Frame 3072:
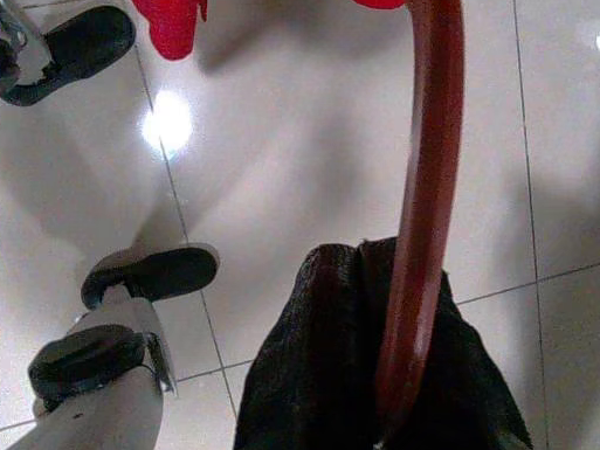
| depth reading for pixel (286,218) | 67 cm |
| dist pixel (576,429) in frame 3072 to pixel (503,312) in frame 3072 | 30 cm |
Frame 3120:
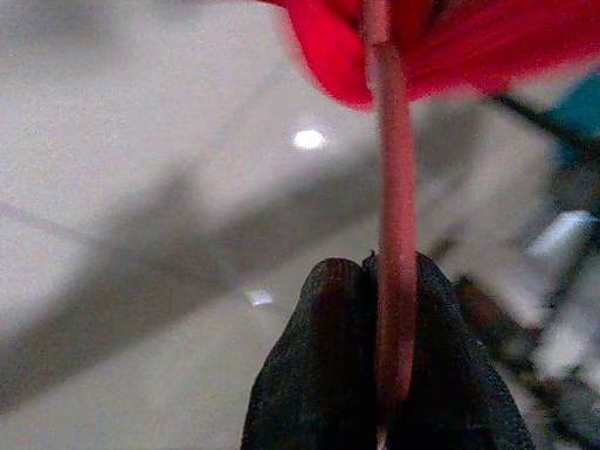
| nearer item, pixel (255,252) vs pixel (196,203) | Pixel (196,203) |
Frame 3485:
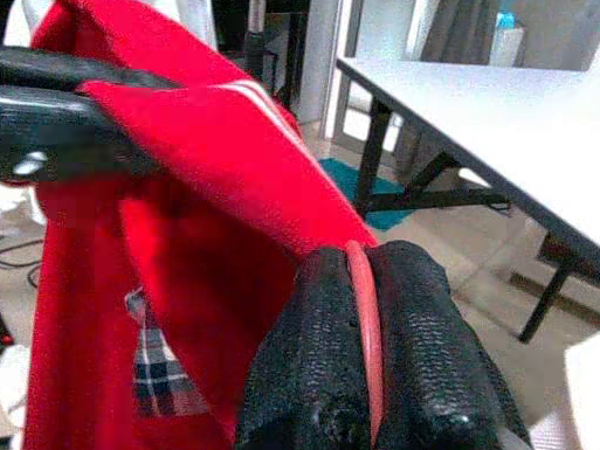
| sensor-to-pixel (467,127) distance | 50 cm |
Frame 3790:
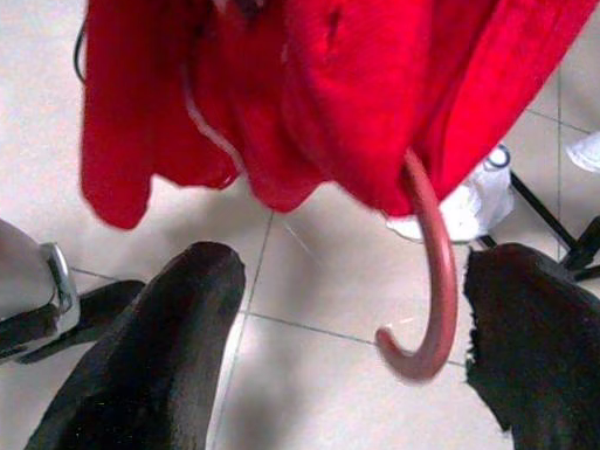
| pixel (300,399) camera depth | 70 cm |
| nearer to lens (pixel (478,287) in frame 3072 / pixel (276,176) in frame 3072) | Pixel (276,176) in frame 3072 |
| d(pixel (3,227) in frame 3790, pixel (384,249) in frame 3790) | 58 cm |
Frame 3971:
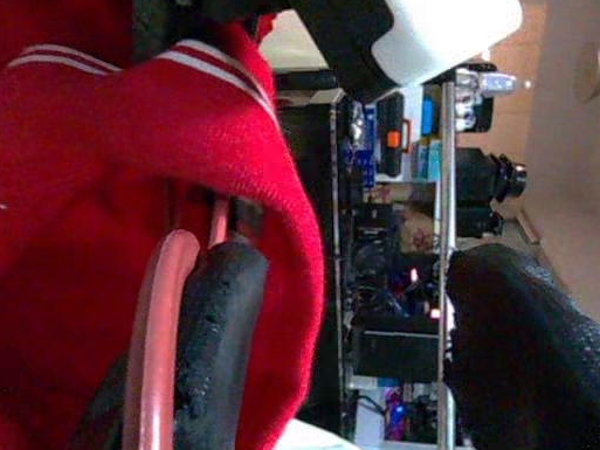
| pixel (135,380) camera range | 6 cm |
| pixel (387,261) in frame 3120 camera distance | 7 cm |
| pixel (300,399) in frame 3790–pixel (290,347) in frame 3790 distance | 7 cm |
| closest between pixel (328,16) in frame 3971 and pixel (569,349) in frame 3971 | Pixel (569,349) in frame 3971 |
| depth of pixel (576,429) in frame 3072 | 86 cm |
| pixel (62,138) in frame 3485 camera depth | 12 cm |
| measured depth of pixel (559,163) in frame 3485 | 44 cm |
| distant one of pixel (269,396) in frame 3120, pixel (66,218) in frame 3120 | Pixel (66,218) in frame 3120 |
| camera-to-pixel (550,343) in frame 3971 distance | 6 cm |
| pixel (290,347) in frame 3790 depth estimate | 72 cm |
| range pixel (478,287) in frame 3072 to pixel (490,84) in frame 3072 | 32 cm |
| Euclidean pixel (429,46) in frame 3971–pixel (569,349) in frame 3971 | 5 cm |
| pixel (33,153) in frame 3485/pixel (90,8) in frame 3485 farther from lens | Pixel (90,8) in frame 3485 |
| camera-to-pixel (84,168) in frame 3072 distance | 62 cm |
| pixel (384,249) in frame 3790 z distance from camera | 79 cm |
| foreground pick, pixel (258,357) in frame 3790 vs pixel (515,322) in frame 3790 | Pixel (515,322) in frame 3790 |
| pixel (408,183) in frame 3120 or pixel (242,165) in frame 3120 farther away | Pixel (242,165) in frame 3120 |
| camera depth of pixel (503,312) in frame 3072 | 78 cm |
